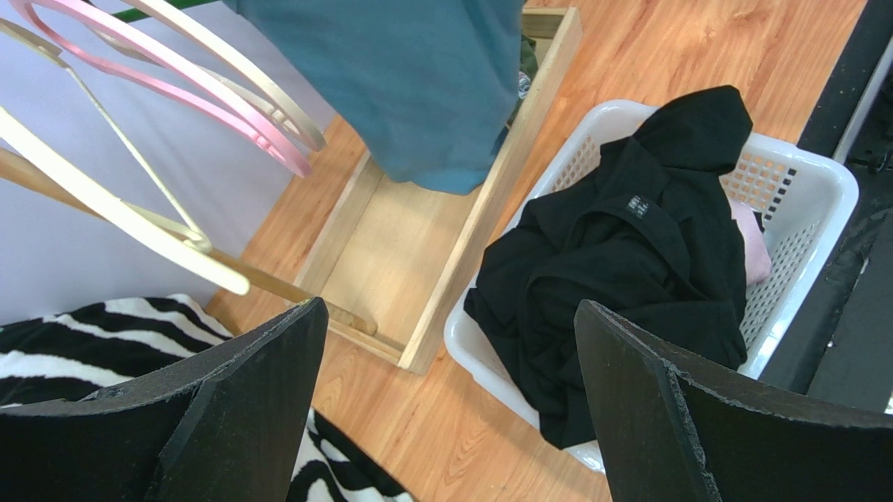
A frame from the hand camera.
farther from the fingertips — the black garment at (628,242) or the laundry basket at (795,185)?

The laundry basket

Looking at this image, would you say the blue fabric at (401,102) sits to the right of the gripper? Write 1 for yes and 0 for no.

0

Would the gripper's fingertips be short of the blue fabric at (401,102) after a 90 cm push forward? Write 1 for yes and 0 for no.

0

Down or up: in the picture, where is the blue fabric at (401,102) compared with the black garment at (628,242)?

Up

